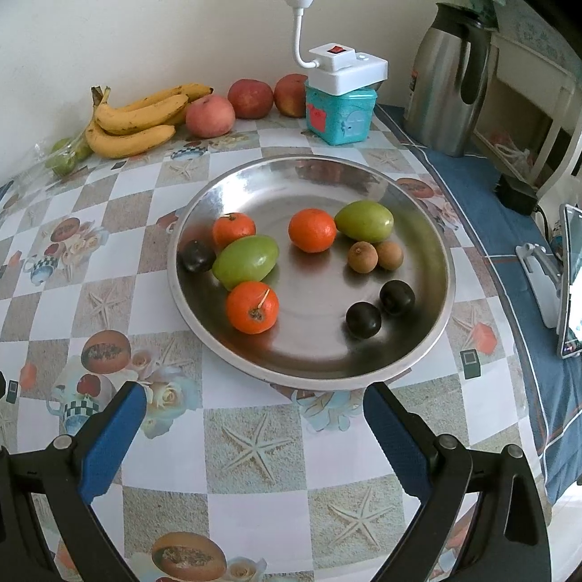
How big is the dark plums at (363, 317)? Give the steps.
Real size: about 2.6 cm
Edge pixels: (363, 301), (363, 339)
Apparent size = 339 - 301 = 38 px
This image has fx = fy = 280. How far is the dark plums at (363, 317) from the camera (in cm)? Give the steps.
Distance = focal length * real size / apparent size = 280 * 2.6 / 38 = 19.2 cm
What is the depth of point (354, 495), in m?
0.14
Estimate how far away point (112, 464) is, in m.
0.07
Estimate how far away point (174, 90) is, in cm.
31.7
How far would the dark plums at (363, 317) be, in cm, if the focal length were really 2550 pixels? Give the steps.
Distance = focal length * real size / apparent size = 2550 * 2.6 / 38 = 174.5 cm
